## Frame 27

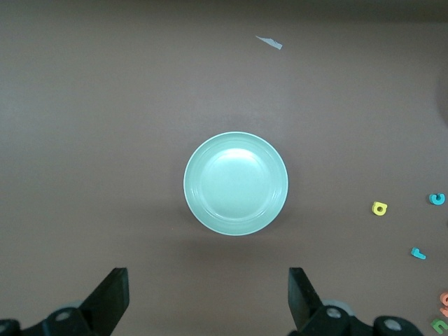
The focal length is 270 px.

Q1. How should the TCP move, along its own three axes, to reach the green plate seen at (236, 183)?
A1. It's 29mm right, 5mm up and 371mm forward.

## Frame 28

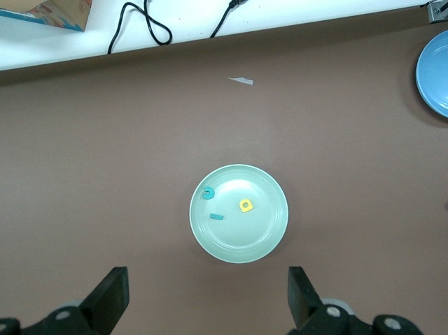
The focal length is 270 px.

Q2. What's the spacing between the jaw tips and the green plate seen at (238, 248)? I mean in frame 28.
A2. The green plate seen at (238, 248) is 403mm away.

